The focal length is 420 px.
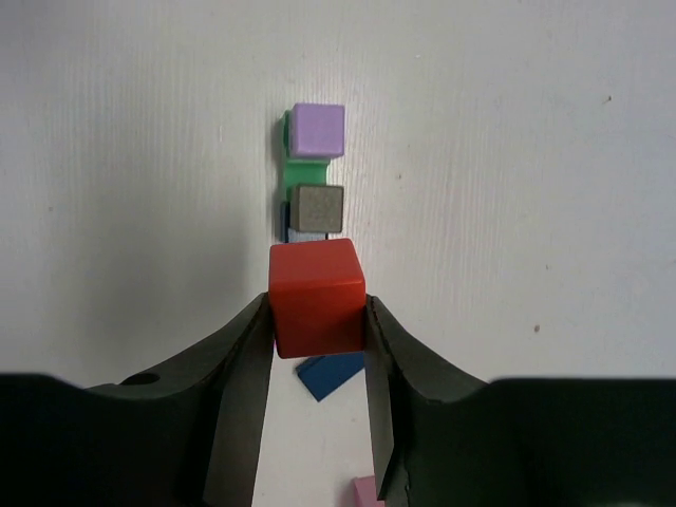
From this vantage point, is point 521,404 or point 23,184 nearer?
point 521,404

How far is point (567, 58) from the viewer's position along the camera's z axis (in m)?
0.337

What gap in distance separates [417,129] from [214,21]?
16.1 cm

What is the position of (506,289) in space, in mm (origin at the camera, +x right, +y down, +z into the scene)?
(145, 26, 355)

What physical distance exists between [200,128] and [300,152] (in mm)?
87

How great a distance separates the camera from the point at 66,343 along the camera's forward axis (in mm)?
282

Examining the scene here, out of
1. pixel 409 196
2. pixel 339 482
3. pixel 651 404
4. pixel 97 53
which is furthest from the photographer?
pixel 339 482

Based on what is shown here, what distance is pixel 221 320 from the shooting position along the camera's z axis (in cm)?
30.4

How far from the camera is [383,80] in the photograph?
1.003 ft

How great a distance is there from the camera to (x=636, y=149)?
0.365 m

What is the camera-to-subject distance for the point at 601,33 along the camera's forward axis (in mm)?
341

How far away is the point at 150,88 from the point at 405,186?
0.191 metres

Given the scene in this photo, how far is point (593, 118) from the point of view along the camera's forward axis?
1.149 feet

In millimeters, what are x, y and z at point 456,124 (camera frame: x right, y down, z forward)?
(93, -106, 323)

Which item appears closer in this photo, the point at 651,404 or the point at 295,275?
the point at 651,404

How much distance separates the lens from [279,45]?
286mm

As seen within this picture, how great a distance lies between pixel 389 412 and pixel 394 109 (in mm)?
273
